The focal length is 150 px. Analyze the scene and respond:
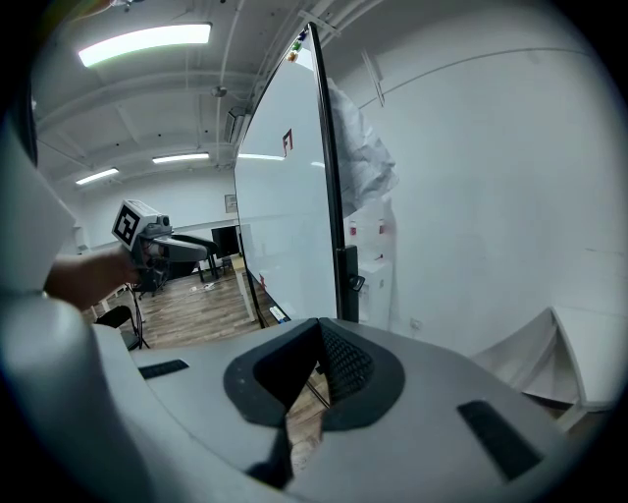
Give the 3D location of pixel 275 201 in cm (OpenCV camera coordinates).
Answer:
(-12.9, -14.5, 44.0)

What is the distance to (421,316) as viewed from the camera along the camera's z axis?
90.8 cm

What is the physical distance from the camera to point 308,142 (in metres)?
0.254

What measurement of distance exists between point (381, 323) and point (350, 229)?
0.807 metres

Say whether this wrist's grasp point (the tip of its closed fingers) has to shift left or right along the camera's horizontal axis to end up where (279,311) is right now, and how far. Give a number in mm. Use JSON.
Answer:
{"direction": "left", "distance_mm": 153}

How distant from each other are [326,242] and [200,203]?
4.855 metres

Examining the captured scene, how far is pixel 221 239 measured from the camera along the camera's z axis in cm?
209.8

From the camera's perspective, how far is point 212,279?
323.3 centimetres

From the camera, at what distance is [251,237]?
0.839m

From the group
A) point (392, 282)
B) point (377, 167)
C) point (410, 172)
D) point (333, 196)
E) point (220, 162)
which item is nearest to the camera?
point (377, 167)

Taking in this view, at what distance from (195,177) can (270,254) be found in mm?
4784

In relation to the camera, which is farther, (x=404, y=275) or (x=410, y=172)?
(x=404, y=275)

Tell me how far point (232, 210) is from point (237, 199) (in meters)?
3.588

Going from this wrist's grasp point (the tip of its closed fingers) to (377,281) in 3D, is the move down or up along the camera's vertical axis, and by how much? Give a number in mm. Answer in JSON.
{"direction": "down", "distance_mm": 177}

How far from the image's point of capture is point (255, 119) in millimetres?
497

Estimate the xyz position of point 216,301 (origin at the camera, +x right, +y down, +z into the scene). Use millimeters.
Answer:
(-1780, 934, 2250)

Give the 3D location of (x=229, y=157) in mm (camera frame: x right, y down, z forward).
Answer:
(-2371, -2455, 3293)

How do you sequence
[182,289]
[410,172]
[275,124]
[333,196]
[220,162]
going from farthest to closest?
[220,162] → [182,289] → [410,172] → [275,124] → [333,196]

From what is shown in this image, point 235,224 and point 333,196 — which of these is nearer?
point 333,196

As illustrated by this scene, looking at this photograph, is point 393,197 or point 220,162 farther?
point 220,162

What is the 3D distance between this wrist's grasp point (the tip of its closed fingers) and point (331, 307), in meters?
0.210

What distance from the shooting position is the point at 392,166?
17.9 centimetres

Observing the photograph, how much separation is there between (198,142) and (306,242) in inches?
164.48

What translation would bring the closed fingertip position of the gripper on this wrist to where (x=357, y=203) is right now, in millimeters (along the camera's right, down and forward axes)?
(77, -129, 135)

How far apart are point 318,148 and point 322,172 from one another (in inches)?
1.85

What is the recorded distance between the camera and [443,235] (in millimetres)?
736

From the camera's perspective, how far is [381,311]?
105.4cm
